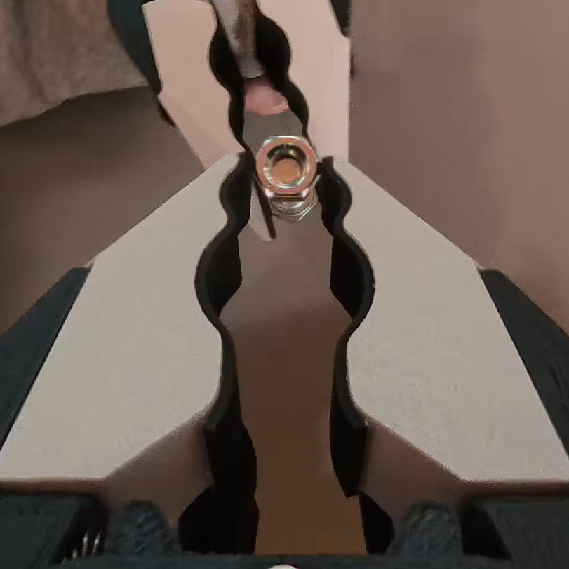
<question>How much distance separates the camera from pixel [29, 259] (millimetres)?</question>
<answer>330</answer>
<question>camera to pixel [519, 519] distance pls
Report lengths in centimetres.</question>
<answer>6.4</answer>
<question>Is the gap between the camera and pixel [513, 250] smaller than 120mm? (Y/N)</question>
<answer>N.</answer>
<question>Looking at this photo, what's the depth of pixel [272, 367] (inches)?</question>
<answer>12.0</answer>
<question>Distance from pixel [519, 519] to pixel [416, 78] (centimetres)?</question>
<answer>29.3</answer>
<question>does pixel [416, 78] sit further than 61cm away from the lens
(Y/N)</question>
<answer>N.</answer>
